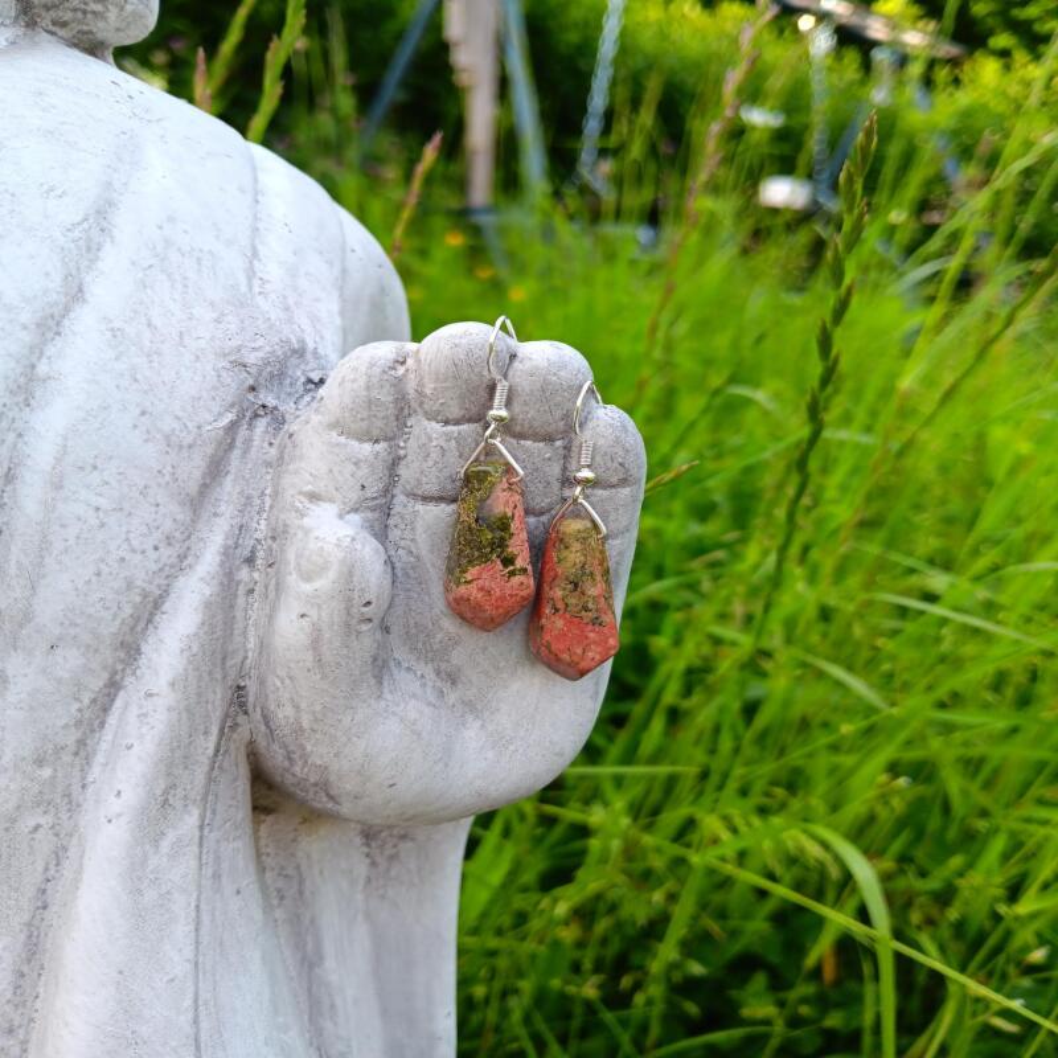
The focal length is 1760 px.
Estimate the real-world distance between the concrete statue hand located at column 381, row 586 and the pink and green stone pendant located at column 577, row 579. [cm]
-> 3 cm
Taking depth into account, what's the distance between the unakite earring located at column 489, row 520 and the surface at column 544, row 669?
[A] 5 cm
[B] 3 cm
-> [B] 3 cm
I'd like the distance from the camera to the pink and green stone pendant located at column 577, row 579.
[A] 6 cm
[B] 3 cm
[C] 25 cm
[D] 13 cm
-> [C] 25 cm
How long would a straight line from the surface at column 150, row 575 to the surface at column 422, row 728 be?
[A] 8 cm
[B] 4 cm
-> [B] 4 cm
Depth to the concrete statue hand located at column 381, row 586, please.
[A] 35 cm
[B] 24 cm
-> [B] 24 cm
